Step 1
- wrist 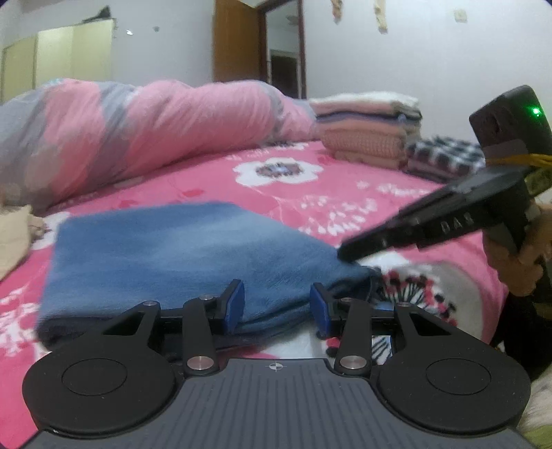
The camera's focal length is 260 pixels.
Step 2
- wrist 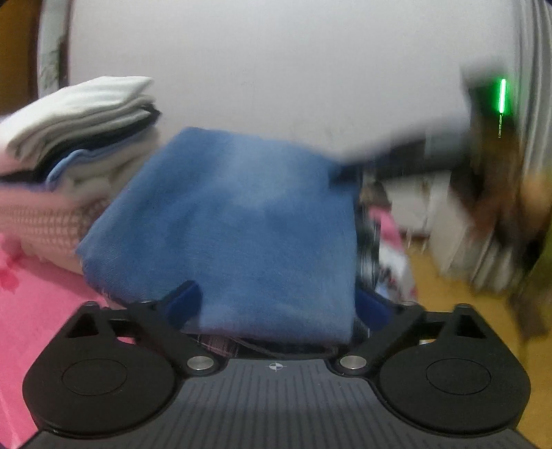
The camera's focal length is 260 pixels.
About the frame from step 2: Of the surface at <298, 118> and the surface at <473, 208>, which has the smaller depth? surface at <473, 208>
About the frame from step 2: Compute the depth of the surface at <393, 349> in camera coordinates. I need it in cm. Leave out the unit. 6.8
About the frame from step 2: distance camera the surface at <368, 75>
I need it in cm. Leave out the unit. 92.0
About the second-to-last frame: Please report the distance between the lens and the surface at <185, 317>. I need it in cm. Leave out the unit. 8.9
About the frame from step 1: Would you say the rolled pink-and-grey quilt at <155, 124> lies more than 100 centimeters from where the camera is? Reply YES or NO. NO.
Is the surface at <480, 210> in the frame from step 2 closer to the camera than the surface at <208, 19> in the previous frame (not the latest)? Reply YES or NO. YES.
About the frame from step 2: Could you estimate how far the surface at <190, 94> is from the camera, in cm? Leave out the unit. 109.7
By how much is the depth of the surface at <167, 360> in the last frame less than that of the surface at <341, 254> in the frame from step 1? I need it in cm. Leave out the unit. 13.9
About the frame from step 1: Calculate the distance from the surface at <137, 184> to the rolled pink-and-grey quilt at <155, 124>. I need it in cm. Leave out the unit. 16.7
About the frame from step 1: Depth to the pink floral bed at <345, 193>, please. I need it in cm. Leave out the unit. 45.9
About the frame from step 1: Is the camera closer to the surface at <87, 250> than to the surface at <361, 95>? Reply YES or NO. YES.
